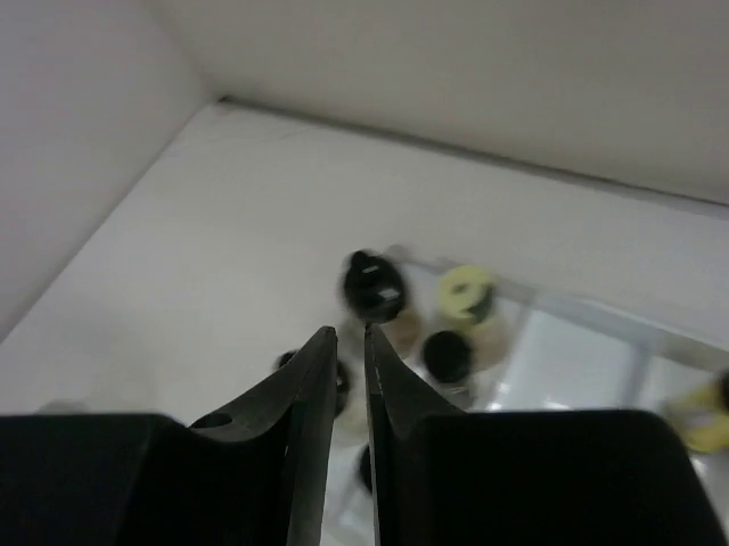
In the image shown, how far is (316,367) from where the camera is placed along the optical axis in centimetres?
10.3

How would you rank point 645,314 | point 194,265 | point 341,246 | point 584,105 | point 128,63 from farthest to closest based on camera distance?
point 128,63
point 194,265
point 341,246
point 584,105
point 645,314

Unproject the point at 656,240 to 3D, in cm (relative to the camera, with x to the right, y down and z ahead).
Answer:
(28.4, -3.5, 43.7)

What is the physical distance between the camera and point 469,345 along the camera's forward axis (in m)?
0.33

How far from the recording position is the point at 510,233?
1.586ft

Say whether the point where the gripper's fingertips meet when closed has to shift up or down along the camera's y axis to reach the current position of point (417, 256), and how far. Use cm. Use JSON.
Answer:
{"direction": "up", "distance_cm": 4.1}

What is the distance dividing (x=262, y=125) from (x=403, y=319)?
17.57 inches

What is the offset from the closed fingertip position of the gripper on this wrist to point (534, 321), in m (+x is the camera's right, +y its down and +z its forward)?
(0.165, 0.024, 0.277)

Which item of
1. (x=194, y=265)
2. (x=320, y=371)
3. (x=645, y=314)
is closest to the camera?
(x=320, y=371)

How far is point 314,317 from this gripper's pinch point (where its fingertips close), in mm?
353

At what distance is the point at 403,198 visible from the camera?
54.5 centimetres

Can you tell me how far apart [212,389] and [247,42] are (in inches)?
18.07

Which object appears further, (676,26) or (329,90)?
(329,90)

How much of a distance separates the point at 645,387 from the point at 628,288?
0.313ft

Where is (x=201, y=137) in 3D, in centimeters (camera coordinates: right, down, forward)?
(-26.3, -22.2, 71.2)

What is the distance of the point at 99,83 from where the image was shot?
2.021ft

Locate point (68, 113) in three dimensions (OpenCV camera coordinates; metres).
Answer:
(-0.400, -0.219, 0.598)

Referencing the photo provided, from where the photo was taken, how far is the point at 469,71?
471mm

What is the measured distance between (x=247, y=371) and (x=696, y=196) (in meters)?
0.51

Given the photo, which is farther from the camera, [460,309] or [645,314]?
[645,314]

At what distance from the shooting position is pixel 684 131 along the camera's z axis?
41.0 centimetres

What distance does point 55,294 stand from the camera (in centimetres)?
62.8

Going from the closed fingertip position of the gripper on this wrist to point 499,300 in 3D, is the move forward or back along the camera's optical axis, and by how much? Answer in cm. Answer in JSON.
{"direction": "forward", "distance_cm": 29.7}

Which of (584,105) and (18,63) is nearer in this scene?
(584,105)

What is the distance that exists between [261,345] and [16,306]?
1.288 ft

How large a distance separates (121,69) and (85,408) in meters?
0.46

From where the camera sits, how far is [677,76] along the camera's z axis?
1.228ft
